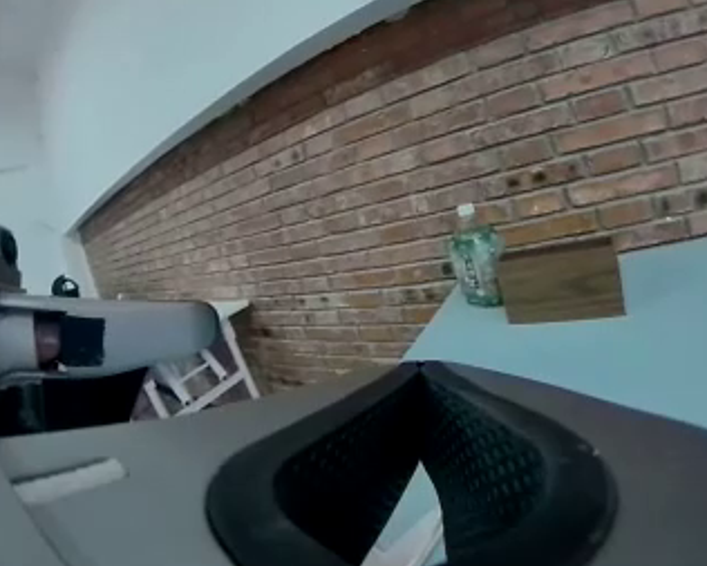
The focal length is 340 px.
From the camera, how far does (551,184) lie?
0.604 m

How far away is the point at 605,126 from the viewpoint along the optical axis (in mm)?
495

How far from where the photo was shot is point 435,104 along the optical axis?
674mm

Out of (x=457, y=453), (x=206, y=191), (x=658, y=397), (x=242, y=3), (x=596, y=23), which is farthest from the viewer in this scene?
(x=206, y=191)

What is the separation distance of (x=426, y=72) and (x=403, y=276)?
524 mm

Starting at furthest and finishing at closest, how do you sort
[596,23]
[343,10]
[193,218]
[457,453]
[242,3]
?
1. [193,218]
2. [242,3]
3. [343,10]
4. [596,23]
5. [457,453]

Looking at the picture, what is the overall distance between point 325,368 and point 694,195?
1.195 meters

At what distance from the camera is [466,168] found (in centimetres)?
69.5

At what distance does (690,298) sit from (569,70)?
0.484 meters

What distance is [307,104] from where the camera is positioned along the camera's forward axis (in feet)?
2.856

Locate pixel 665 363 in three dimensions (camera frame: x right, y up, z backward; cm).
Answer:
(34.9, -11.6, -29.8)

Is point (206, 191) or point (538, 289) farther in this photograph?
point (206, 191)

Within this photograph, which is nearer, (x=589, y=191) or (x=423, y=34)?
(x=589, y=191)

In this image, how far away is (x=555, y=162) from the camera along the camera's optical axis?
0.580m

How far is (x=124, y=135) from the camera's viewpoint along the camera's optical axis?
1336mm

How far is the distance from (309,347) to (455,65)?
102.3cm

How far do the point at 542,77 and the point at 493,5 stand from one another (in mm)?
195

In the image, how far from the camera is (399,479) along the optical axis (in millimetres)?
108

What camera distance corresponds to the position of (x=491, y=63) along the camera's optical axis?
0.569 metres

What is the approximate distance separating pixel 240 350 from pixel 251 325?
0.206 meters

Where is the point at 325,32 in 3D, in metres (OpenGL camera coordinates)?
(-0.085, 0.555, -0.635)

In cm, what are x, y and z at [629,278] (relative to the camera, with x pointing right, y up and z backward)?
(48.4, -1.6, -48.4)

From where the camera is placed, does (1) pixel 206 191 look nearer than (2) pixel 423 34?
No
